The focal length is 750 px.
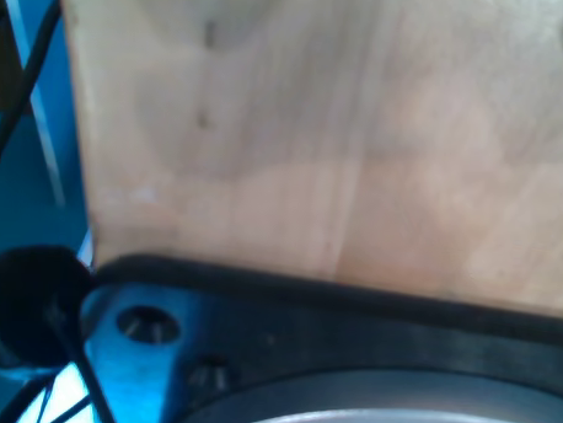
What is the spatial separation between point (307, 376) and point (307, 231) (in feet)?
0.10

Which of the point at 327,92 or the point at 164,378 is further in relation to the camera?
the point at 164,378

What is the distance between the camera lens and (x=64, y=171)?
1.11 meters

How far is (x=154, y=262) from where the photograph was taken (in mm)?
130

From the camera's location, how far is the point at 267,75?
0.334 feet

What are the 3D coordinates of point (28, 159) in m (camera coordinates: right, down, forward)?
(-0.376, -0.078, 1.143)

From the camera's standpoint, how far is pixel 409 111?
0.339ft

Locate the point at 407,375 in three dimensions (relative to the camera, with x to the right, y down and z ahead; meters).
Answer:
(0.023, 0.030, 0.133)

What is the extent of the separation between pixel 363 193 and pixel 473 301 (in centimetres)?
3.2

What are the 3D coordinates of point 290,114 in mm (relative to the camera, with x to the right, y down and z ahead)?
(1, -14, 106)

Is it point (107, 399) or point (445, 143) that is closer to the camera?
point (445, 143)

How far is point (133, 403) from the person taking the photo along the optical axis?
0.502 ft

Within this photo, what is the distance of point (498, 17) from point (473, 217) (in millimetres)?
34

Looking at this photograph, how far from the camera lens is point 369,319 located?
0.13 meters

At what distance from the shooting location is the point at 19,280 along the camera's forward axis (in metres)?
0.14

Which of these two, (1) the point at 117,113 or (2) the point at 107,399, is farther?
(2) the point at 107,399

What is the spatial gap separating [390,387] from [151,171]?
57 millimetres

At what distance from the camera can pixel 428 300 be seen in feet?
0.42

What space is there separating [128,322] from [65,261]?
20 mm

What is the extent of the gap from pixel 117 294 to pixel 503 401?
0.07 meters

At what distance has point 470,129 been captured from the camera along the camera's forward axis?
0.10 meters
